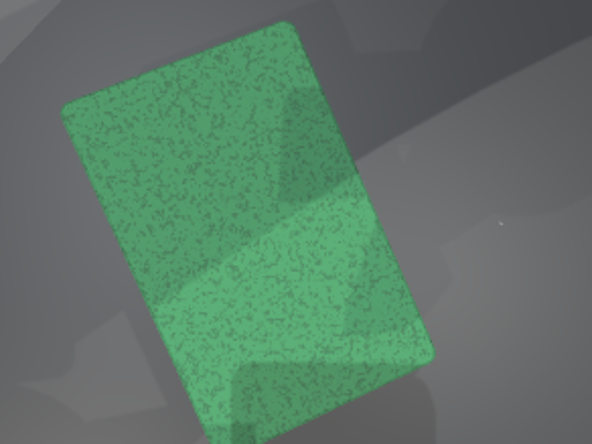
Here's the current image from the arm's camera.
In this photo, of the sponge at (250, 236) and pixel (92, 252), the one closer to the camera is the sponge at (250, 236).
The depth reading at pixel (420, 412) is 0.175 meters.
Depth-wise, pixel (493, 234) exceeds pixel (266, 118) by 0.038 meters.
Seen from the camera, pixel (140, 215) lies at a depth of 0.142 meters.
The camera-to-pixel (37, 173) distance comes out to 0.178 meters.
